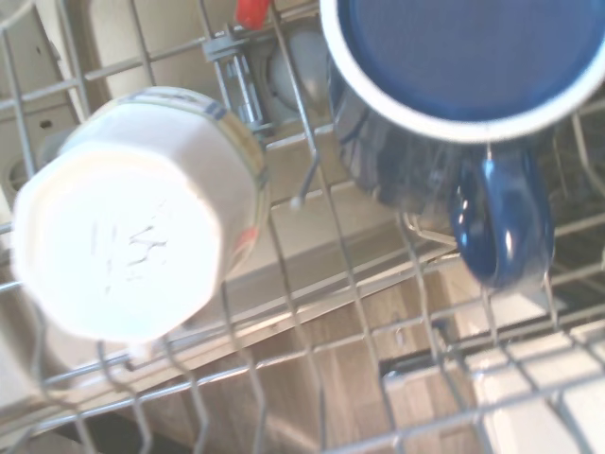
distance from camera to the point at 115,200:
15.9 centimeters.
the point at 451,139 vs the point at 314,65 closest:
The point at 451,139.
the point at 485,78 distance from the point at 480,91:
0.4 centimeters.
